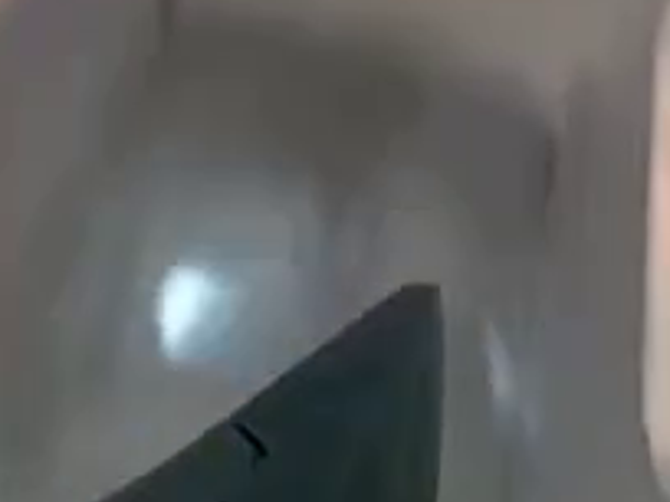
Of the two, the spot at pixel (x=451, y=103) and the spot at pixel (x=287, y=326), which is closest to the camera?

The spot at pixel (x=287, y=326)

Ranking the spot at pixel (x=441, y=129) and the spot at pixel (x=362, y=408) by distance from the camera, which comes out farther?

The spot at pixel (x=441, y=129)

If you stretched a string from the spot at pixel (x=441, y=129) straight to the spot at pixel (x=362, y=408), how long would it be?

Around 22.8cm

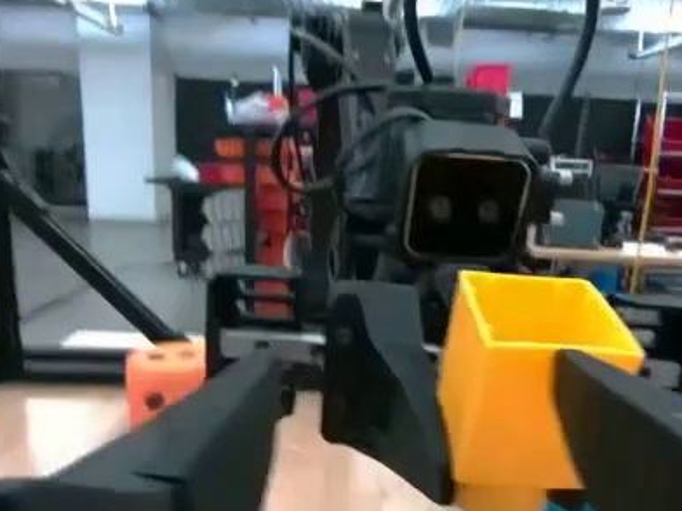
Of the two, the spot at pixel (x=120, y=478) and the spot at pixel (x=411, y=185), which is closest to the camera?

The spot at pixel (x=120, y=478)

Ranking the spot at pixel (x=193, y=7) and the spot at pixel (x=428, y=148) by distance from the camera, which comes out farther?

The spot at pixel (x=193, y=7)

If you stretched a string from the spot at pixel (x=120, y=478) straight to the spot at pixel (x=193, y=7), how long would it be?

Around 526.6cm

